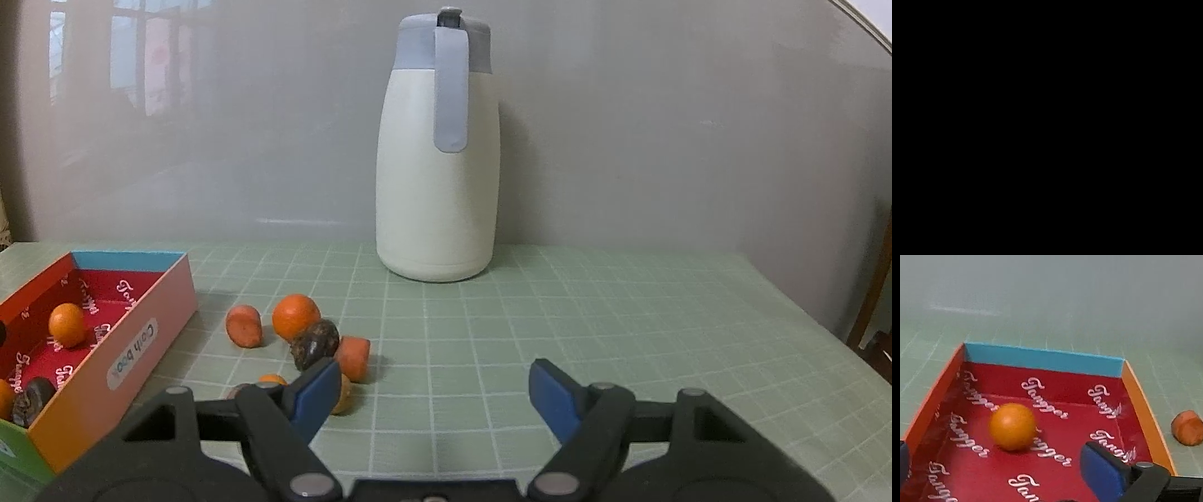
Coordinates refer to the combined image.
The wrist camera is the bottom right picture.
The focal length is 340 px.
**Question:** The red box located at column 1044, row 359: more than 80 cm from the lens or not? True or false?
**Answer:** False.

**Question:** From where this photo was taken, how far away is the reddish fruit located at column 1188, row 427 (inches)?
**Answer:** 12.3

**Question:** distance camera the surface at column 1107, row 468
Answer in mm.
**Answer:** 118

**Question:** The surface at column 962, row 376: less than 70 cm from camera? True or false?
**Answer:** True.

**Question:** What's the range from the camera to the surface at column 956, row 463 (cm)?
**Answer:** 25.8

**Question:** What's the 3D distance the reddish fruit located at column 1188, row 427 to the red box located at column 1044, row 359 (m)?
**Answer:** 0.157

